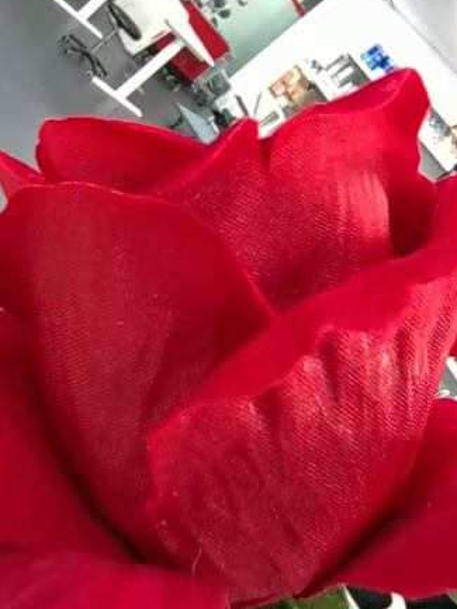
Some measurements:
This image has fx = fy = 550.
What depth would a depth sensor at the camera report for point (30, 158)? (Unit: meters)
2.70 m
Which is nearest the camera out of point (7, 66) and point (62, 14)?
Point (7, 66)
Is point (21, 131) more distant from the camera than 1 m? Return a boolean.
True
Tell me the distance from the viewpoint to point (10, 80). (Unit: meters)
2.97 m
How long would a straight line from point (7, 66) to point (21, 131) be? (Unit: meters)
0.56 m
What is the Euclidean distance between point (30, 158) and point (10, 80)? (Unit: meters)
0.62 m
